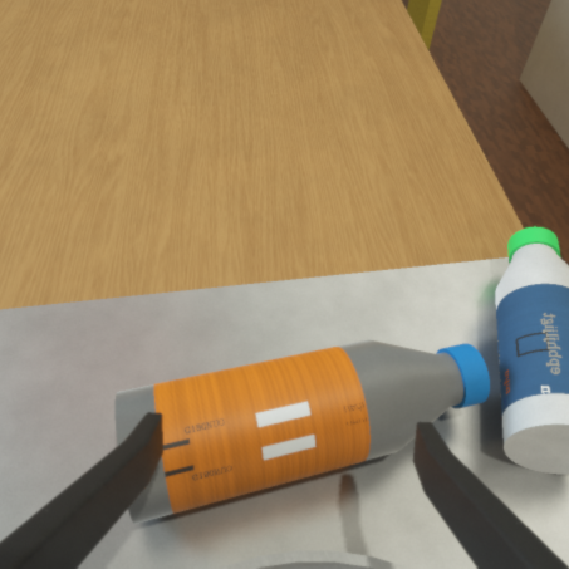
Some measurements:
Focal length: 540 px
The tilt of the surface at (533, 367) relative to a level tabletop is 43°.
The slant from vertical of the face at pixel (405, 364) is 67°.
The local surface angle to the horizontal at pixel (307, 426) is 37°.
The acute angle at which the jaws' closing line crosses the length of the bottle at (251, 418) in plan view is 18°.
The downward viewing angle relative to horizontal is 49°.
